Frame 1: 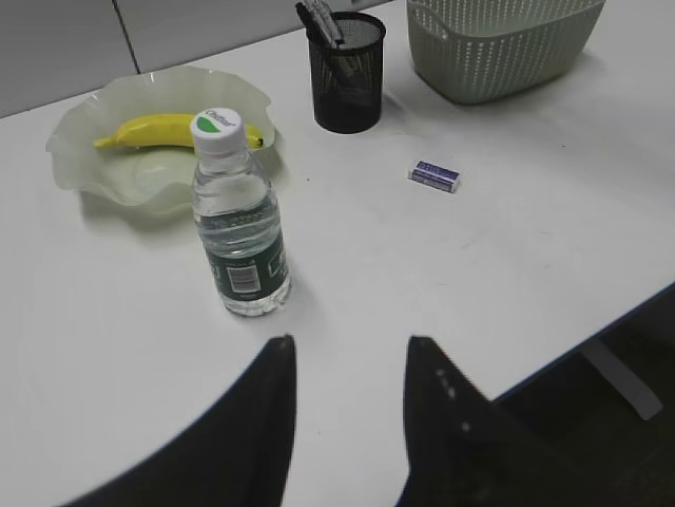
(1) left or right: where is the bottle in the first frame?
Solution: left
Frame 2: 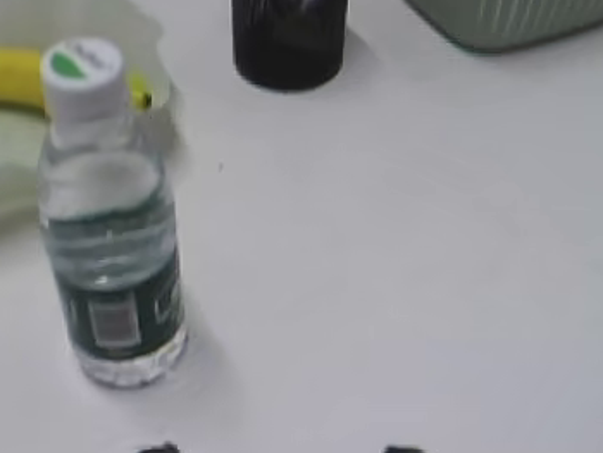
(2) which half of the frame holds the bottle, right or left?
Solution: left
